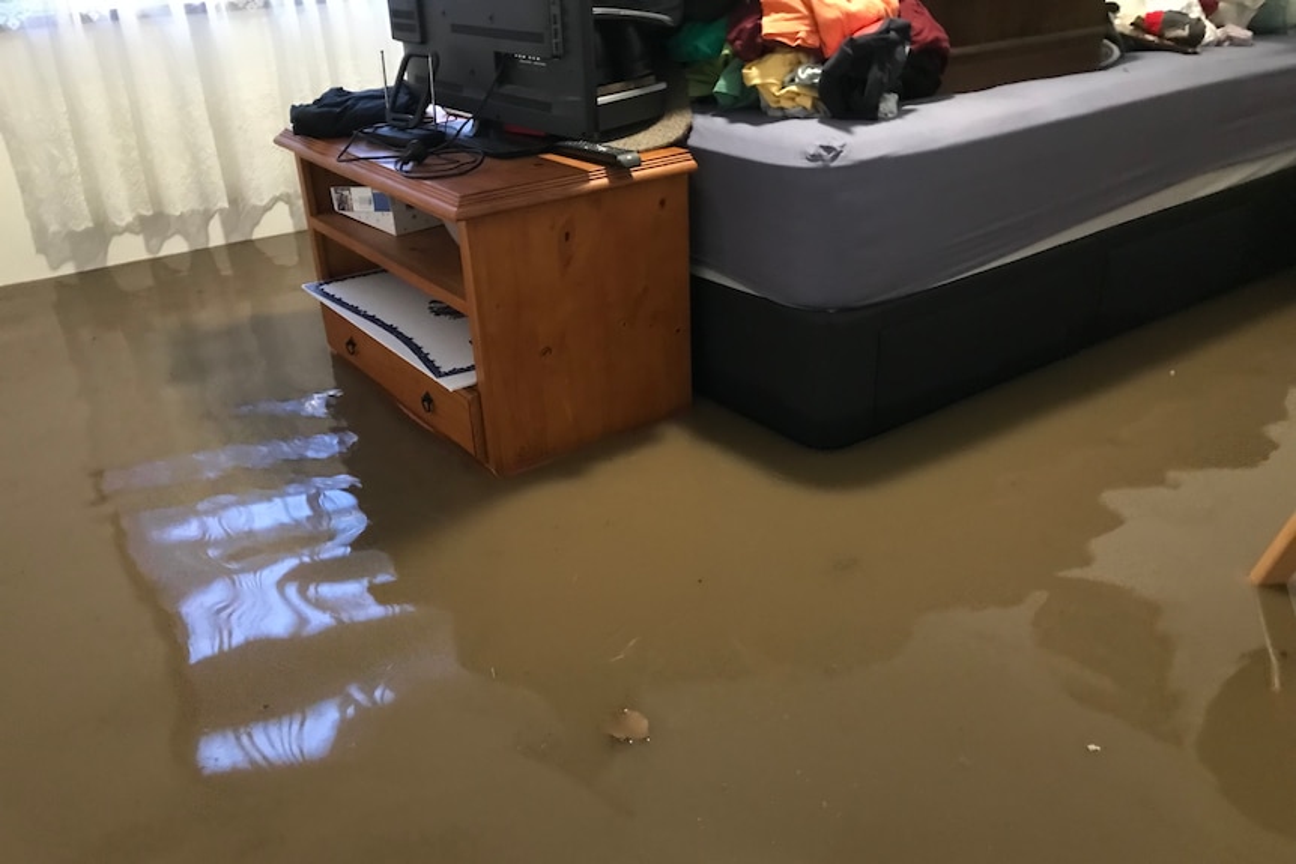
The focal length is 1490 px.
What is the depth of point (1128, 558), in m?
2.770
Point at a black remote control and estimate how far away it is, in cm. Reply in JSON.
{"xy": [599, 154], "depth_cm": 295.9}
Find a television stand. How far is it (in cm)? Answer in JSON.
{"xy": [525, 293], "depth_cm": 293.6}
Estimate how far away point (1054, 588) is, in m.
2.698
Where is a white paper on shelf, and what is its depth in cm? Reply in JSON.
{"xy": [405, 323], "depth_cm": 331.5}
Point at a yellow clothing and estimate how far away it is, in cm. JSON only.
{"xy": [775, 80], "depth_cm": 305.0}
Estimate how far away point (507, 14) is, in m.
2.957
